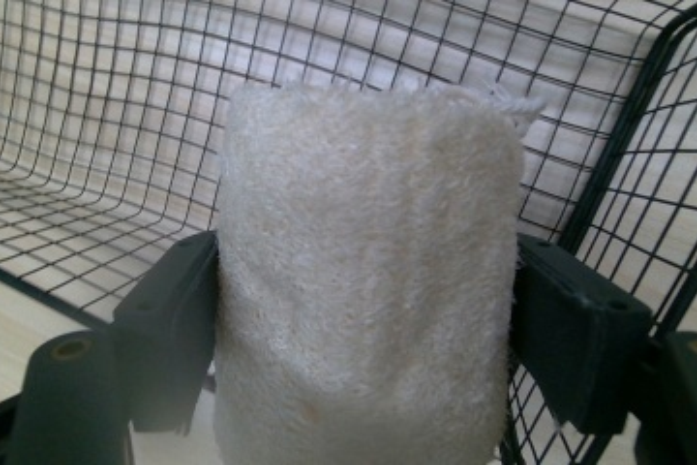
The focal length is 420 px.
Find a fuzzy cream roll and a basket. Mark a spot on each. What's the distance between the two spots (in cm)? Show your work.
Fuzzy cream roll: pixel (368, 196), depth ≈ 6.8 cm
Basket: pixel (72, 92), depth ≈ 22.4 cm
Gap across the image ≈ 15.7 cm
Depth gap = 22.4 − 6.8 = 15.6 cm
Total distance = √(gap across the image² + depth gap²) = √(15.7² + 15.6²) = 22.1 cm
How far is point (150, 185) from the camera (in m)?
0.217
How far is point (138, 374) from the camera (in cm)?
6.7
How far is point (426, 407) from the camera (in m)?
0.073
